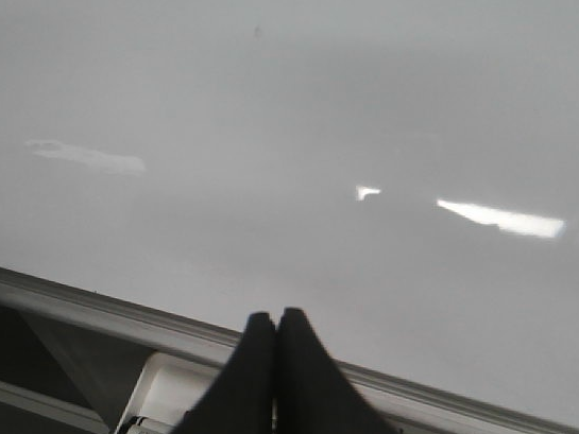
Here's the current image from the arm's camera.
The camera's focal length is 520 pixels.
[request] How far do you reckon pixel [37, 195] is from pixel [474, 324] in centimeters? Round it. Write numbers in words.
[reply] twenty-three centimetres
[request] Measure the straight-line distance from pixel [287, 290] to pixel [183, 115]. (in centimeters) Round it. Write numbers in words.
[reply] ten centimetres
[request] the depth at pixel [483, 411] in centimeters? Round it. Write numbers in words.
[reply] twenty-four centimetres
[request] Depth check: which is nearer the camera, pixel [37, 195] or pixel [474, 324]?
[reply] pixel [474, 324]
